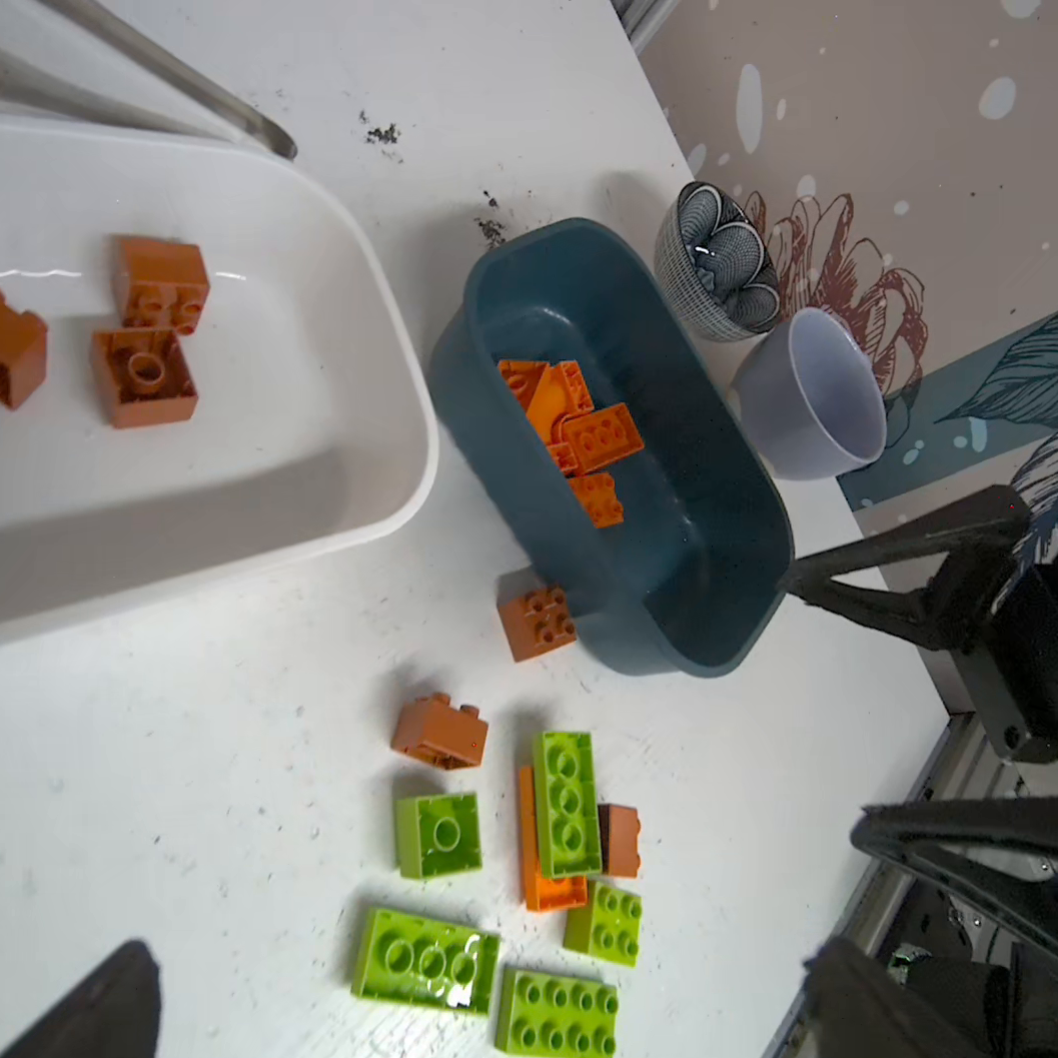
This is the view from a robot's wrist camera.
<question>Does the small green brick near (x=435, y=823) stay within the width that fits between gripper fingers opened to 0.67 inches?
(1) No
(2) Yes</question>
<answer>(1) No</answer>
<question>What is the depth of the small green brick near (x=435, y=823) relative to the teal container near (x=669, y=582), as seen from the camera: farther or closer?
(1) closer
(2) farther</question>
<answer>(1) closer</answer>
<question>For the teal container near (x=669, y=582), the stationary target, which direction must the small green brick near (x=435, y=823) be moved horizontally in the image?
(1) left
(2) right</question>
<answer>(2) right</answer>
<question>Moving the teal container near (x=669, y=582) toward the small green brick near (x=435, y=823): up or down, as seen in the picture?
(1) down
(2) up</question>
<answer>(1) down</answer>
